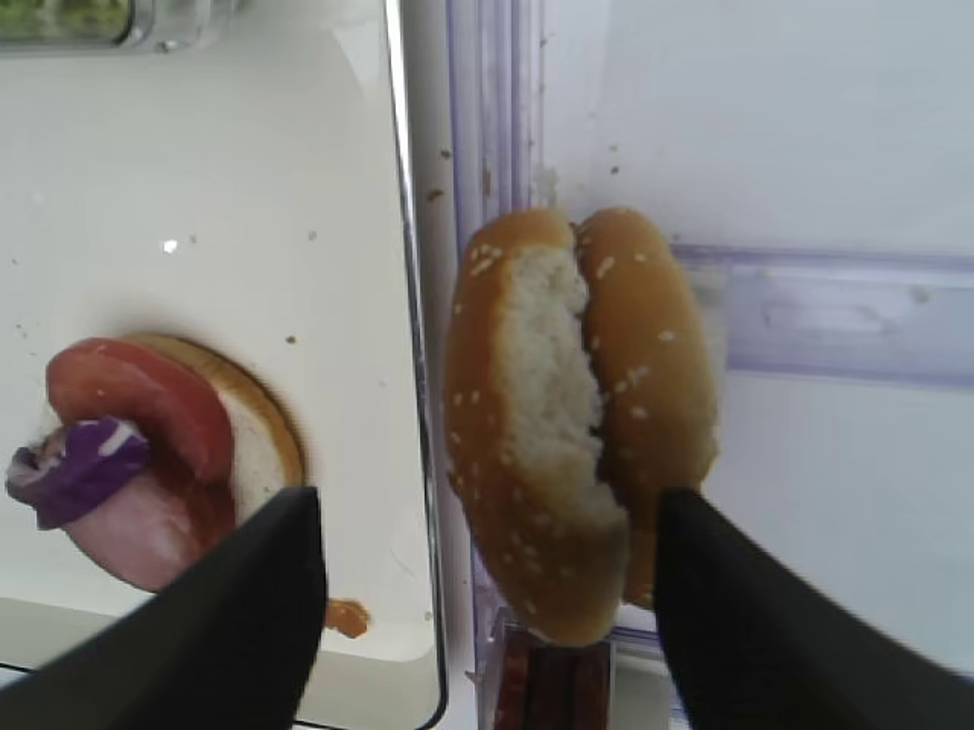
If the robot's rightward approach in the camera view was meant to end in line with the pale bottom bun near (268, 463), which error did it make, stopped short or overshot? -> Overshot.
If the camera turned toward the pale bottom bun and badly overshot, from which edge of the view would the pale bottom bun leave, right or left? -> Right.
